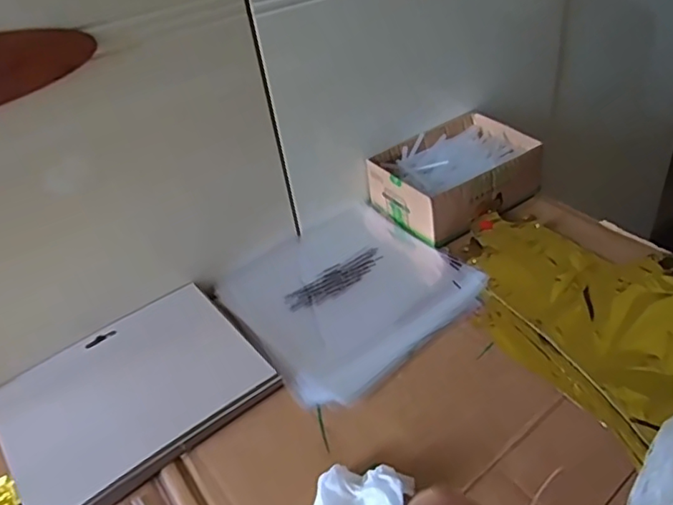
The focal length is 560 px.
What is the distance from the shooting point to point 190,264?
0.725 metres

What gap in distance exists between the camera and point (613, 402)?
0.453 meters

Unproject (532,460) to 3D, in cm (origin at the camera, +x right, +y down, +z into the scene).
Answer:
(15.5, 16.3, 43.4)

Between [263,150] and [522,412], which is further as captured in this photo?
[263,150]

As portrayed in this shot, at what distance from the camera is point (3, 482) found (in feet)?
1.626

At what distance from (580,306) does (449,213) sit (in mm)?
174

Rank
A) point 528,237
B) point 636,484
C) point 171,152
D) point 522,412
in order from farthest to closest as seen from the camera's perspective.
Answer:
point 171,152 > point 528,237 > point 522,412 > point 636,484

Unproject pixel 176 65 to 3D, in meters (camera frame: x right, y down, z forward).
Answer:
(-0.183, -0.222, 0.692)

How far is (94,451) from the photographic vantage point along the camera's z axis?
50.0 cm

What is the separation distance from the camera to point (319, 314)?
0.586 meters

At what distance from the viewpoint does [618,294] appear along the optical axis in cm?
55.3

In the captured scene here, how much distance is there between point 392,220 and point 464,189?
0.108m

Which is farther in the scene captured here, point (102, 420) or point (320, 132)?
point (320, 132)

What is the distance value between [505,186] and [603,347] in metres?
0.235

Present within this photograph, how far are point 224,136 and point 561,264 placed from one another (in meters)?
0.435

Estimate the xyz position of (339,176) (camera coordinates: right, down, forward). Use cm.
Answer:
(0.7, -10.3, 76.5)

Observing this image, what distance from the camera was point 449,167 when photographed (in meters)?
0.673

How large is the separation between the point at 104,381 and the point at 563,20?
738 millimetres

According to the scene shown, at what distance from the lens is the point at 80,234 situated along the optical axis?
0.696 meters

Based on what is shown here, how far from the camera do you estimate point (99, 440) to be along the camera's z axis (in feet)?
1.663

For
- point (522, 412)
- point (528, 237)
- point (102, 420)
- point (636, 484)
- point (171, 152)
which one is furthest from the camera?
point (171, 152)

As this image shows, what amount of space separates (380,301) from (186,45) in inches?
14.93

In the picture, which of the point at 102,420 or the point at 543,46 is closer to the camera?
the point at 102,420
